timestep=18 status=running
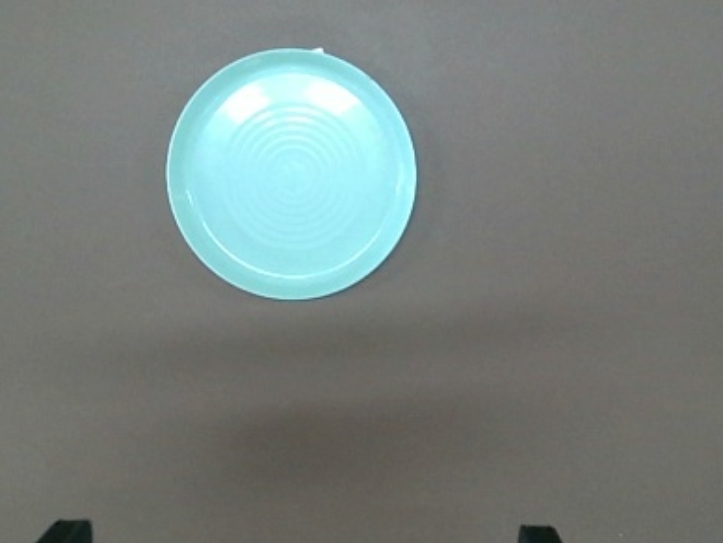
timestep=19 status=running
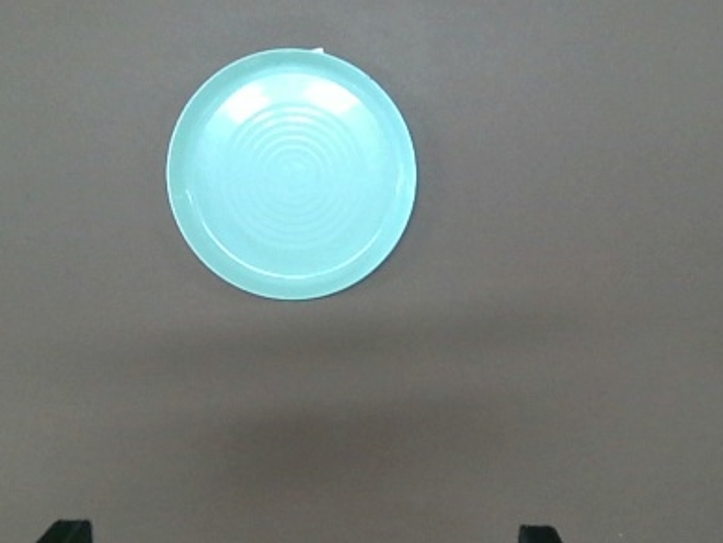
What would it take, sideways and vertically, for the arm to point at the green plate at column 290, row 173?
left 1.5 in, up 3.9 in

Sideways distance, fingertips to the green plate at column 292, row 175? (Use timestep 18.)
left 1.4 in

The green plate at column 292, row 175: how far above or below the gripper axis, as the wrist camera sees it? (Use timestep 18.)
up 3.9 in

